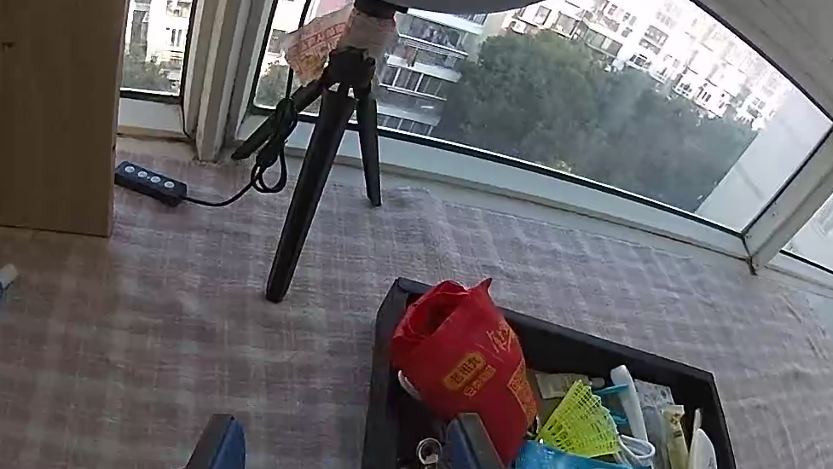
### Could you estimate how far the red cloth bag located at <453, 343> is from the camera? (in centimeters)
Approx. 31.1 centimeters

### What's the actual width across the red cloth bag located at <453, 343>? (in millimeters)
Approx. 108 millimeters

